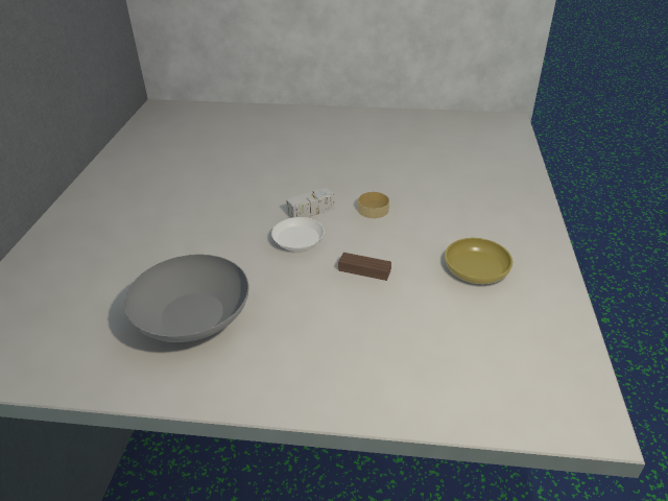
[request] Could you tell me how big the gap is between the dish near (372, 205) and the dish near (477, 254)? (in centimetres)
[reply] 14.1 cm
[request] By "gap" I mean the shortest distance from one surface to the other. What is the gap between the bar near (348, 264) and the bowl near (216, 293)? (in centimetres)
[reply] 14.2 cm
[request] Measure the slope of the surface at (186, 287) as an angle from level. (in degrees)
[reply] 30 degrees
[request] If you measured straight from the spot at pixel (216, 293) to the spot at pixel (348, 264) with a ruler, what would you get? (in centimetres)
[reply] 19.5 cm
